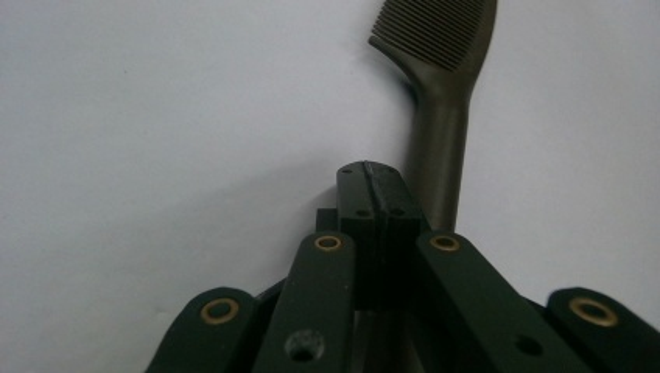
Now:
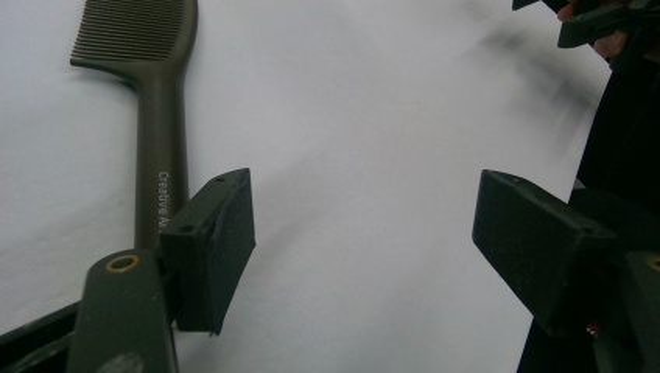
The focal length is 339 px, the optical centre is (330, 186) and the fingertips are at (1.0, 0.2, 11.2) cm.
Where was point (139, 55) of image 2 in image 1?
[432, 56]
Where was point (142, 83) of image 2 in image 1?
[426, 92]
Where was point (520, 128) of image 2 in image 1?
out of view
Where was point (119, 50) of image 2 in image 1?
[415, 42]
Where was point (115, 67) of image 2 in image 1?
[406, 62]
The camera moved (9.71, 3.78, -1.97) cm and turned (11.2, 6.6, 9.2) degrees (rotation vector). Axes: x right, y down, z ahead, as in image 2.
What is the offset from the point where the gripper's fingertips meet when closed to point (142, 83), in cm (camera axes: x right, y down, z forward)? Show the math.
Match in image 1: (426, 92)
Lens distortion: small
Without the rotation = (426, 92) rotated by (-11.2, -6.6, -9.2) degrees = (372, 152)
Disparity in x = 372 - 142 = 230 px
Pixels from centre = 372 - 330 = 42 px
Depth = (focal length · move right - pixels from centre · move ahead) / disparity = (339 · 9.71 - 42 · (-1.97)) / 230 = (3291.69 - (-82.74)) / 230 = 3374.43 / 230 = 14.7 cm
Right of the camera = (x - centre x) · depth / focal length = (142 - 330) · 14.7 / 339 = -8.2 cm
Down from the camera = (y - centre y) · depth / focal length = (83 - 186) · 14.7 / 339 = -4.5 cm
Offset = (right, down, depth) - fingertips = (-8.2, -4.5, 14.7) - (1.0, 0.2, 11.2) = (-9.2, -4.7, 3.5) cm
Between the fingers? no
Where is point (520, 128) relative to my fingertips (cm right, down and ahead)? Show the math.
Match in image 1: out of view, so can't triangulate
Depth by eye ≈ 29.3 cm
Right of the camera ≈ 16.6 cm
Down from the camera ≈ -5.1 cm
Offset = (right, down, depth) - fingertips = (16.6, -5.1, 29.3) - (1.0, 0.2, 11.2) = (15.6, -5.3, 18.1) cm
Between the fingers? no
